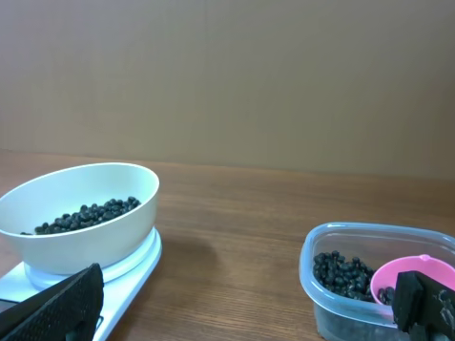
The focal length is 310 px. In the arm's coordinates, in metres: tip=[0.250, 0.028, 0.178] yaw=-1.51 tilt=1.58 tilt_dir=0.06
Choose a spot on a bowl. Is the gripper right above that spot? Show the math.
Bowl: pixel (60, 253)
Where the gripper would land: below the image
Gap right in the image ≈ -0.178 m
Gap up in the image ≈ 0.151 m
Image right, in the arm's axes = (cos(yaw), sin(yaw)) = (cos(-1.51), sin(-1.51)) = (0.061, -0.998)
Image up, in the arm's axes = (-sin(yaw), cos(yaw)) = (0.998, 0.061)
Move = gap right × image right + gap up × image up = -0.178 × (0.061, -0.998) + 0.151 × (0.998, 0.061) = (0.140, 0.187) m
Target = tip + move = (0.250, 0.028) + (0.140, 0.187) = (0.390, 0.215) m
Distance to move = √(0.140² + 0.187²) = 0.234 m
Lined up (within 0.02 m)? 0.234 ≥ 0.02, so no
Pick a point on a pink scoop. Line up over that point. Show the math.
Pink scoop: pixel (424, 264)
Where the gripper would land: below the image
Gap right in the image ≈ 0.157 m
Gap up in the image ≈ 0.155 m
Image right, in the arm's axes = (cos(yaw), sin(yaw)) = (cos(-1.51), sin(-1.51)) = (0.061, -0.998)
Image up, in the arm's axes = (-sin(yaw), cos(yaw)) = (0.998, 0.061)
Move = gap right × image right + gap up × image up = 0.157 × (0.061, -0.998) + 0.155 × (0.998, 0.061) = (0.164, -0.147) m
Target = tip + move = (0.250, 0.028) + (0.164, -0.147) = (0.414, -0.119) m
Distance to move = √(0.164² + (-0.147)²) = 0.220 m
Lined up already (within 0.02 m)? 0.220 ≥ 0.02, so no
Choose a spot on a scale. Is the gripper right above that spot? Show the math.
Scale: pixel (24, 281)
Where the gripper would land: below the image
Gap right in the image ≈ -0.246 m
Gap up in the image ≈ 0.174 m
Image right, in the arm's axes = (cos(yaw), sin(yaw)) = (cos(-1.51), sin(-1.51)) = (0.061, -0.998)
Image up, in the arm's axes = (-sin(yaw), cos(yaw)) = (0.998, 0.061)
Move = gap right × image right + gap up × image up = -0.246 × (0.061, -0.998) + 0.174 × (0.998, 0.061) = (0.159, 0.256) m
Target = tip + move = (0.250, 0.028) + (0.159, 0.256) = (0.409, 0.284) m
Distance to move = √(0.159² + 0.256²) = 0.301 m
Lined up (within 0.02 m)? 0.301 ≥ 0.02, so no
